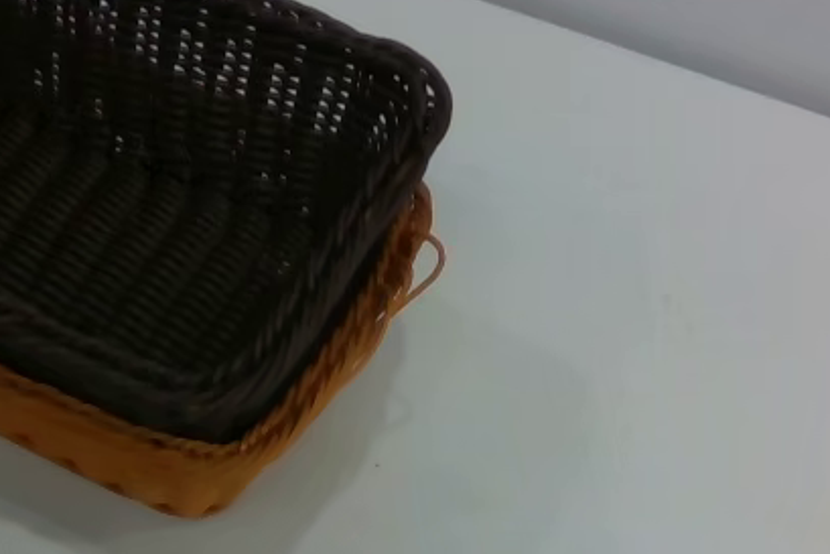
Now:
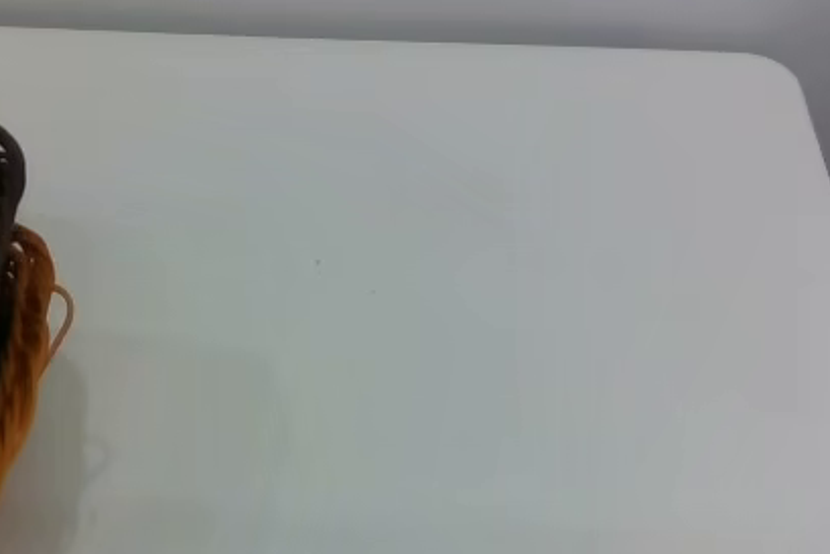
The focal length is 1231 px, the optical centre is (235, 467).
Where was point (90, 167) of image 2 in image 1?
[478, 137]
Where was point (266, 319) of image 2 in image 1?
[606, 337]
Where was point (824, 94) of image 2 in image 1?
out of view
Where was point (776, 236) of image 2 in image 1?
out of view
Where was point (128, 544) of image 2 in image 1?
[406, 504]
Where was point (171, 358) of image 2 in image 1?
[500, 343]
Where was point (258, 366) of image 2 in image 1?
[584, 379]
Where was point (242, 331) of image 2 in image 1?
[578, 341]
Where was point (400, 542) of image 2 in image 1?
out of view
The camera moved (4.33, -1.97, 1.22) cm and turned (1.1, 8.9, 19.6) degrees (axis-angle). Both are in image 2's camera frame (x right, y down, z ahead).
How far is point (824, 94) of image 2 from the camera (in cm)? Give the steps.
Same point in image 1: out of view, so can't triangulate
Estimated depth ≈ 81.4 cm
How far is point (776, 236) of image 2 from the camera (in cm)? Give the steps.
Same point in image 1: out of view, so can't triangulate
Estimated depth ≈ 66.2 cm
